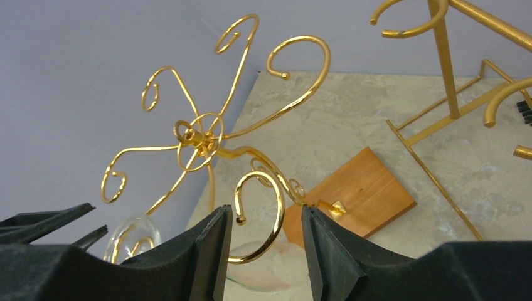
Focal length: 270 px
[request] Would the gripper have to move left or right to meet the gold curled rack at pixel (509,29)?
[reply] right
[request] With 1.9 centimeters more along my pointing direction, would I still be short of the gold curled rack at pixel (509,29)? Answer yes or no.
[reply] yes
